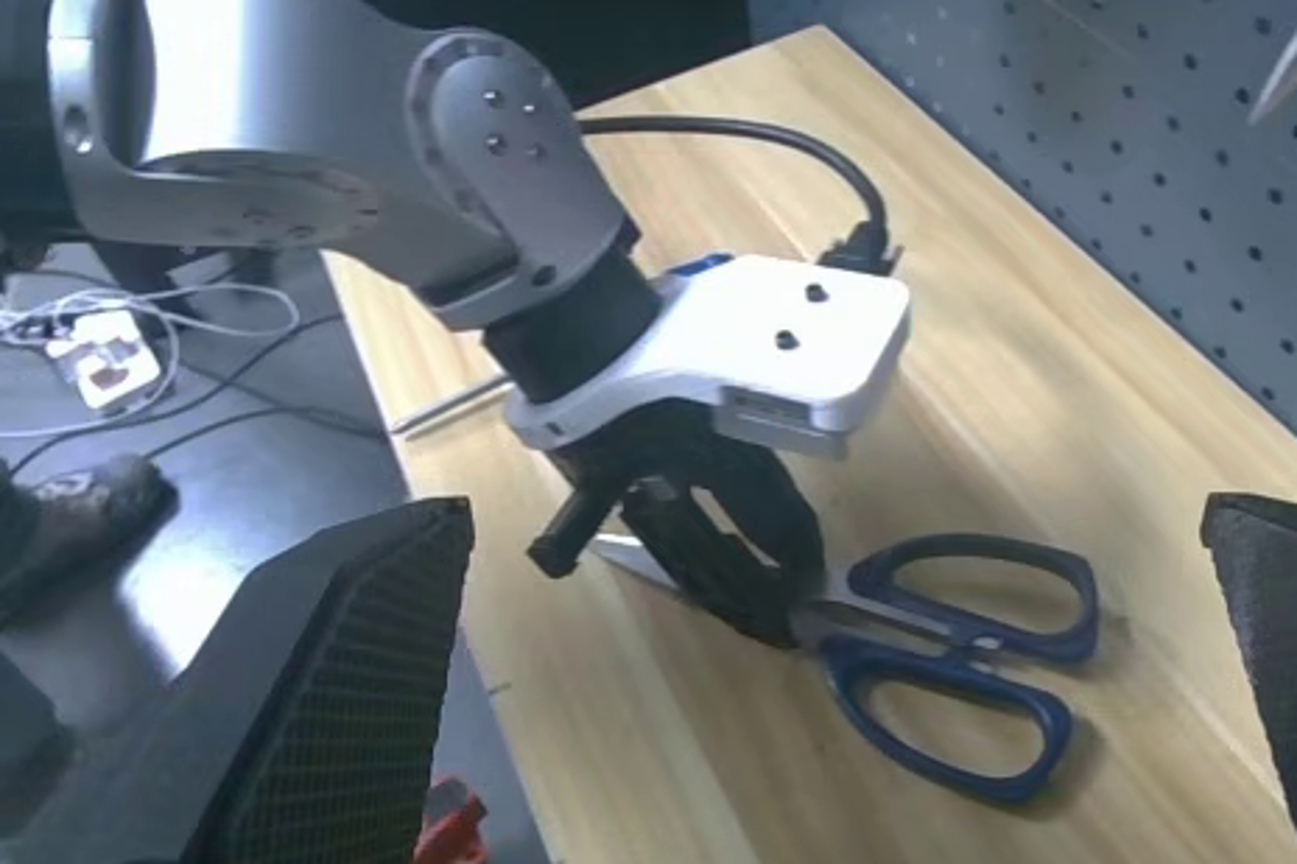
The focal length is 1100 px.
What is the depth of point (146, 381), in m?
1.455
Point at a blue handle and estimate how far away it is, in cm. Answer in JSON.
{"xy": [856, 661], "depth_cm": 34.6}
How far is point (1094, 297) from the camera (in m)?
0.440
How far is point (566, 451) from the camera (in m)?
0.304
